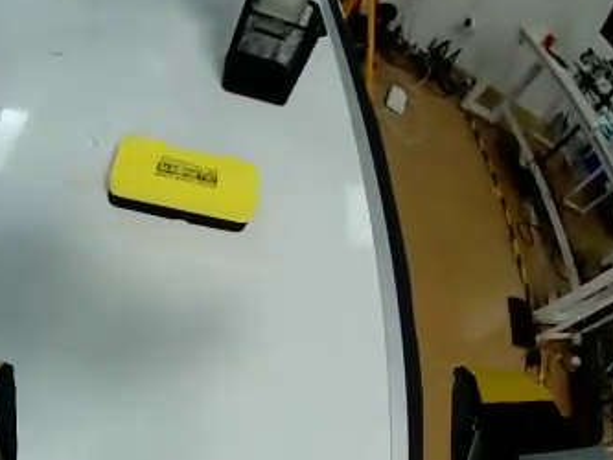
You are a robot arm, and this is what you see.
So how far away from us is point column 435, row 345 in this picture? 1.35 m
depth of the holder at column 267, row 57 0.35 m
What is the depth value of the eraser at column 181, row 181? 0.27 m
How far does the camera sit from point column 483, row 170? 2.12 m
Is the distance from the camera to point column 424, row 159 greater than the distance to point column 488, row 126? Write 1 for yes and 0 for no. 0
Camera distance of point column 37, row 368? 0.18 m
If I'm looking through this camera, how far away is point column 70, row 319? 0.21 m
